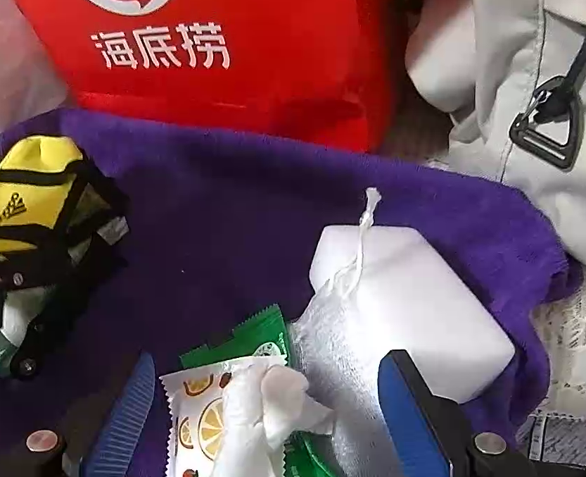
- What's the depth to the surface at (508, 468) (millimeters)?
- 66 millimeters
- Which is farther out, the surface at (116, 106) or the surface at (114, 23)?
- the surface at (116, 106)
- What's the distance to the surface at (489, 336) from the camera position (millimeters)?
- 141 millimeters
- I'd like the distance from the camera to the surface at (447, 232). [millimeters]
- 195 millimeters
- Which is nearest the camera out of the surface at (150, 420) and the surface at (356, 454)?
- the surface at (356, 454)
- What is the distance between the surface at (356, 454) and the surface at (508, 468), measured point to point (millimeters)?
- 78 millimeters
